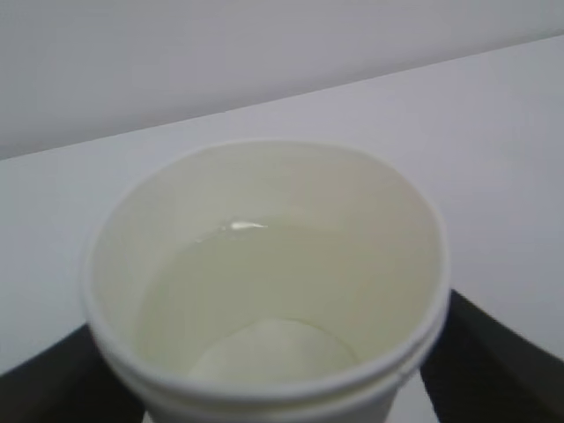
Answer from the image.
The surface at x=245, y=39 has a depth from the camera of 14.3in.
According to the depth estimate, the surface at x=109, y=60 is 12.7in from the camera.
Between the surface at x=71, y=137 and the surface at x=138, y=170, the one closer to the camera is the surface at x=138, y=170.
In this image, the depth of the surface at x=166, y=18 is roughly 12.8in.
